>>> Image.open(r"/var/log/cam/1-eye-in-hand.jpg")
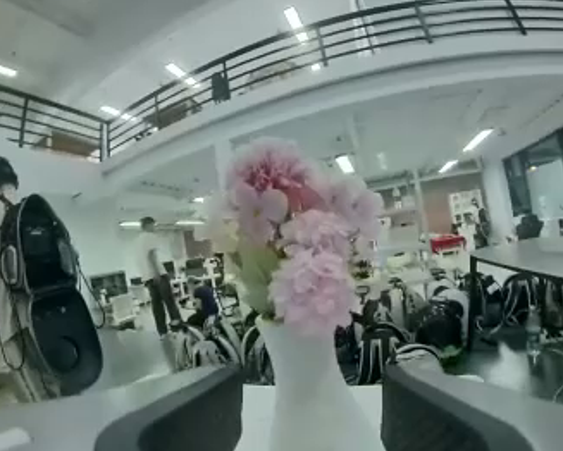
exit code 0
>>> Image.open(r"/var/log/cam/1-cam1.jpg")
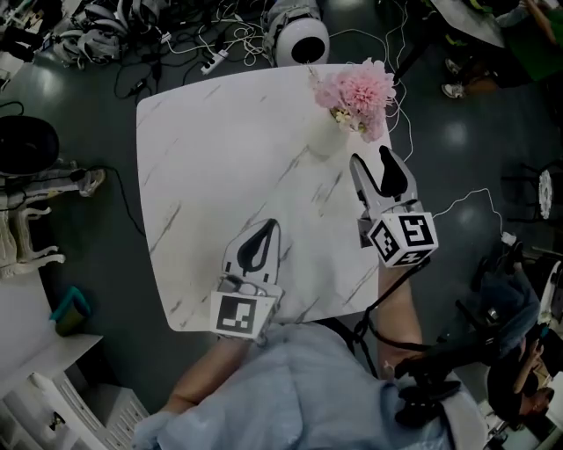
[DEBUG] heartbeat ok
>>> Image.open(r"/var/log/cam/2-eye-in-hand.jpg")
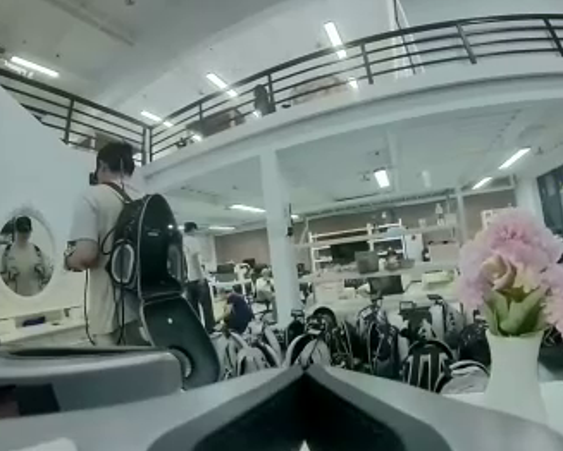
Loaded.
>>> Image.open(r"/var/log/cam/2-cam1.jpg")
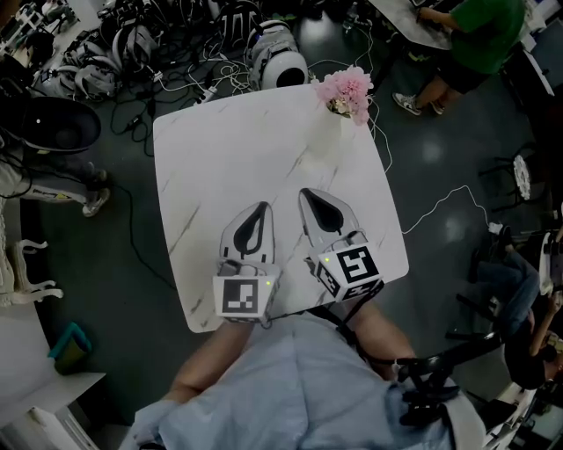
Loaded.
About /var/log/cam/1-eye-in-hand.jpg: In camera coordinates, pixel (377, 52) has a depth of 2.6 m.
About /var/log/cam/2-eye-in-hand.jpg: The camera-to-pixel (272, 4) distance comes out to 3.4 m.
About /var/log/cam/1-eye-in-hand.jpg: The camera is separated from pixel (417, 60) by 2.2 m.
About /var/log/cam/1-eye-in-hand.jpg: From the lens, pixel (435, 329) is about 1.4 m away.
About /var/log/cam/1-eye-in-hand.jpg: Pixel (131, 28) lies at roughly 3.7 m from the camera.
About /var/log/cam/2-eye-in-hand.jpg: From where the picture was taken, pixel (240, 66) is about 5.6 m away.
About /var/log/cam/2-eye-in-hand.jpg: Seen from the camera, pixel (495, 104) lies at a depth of 2.0 m.
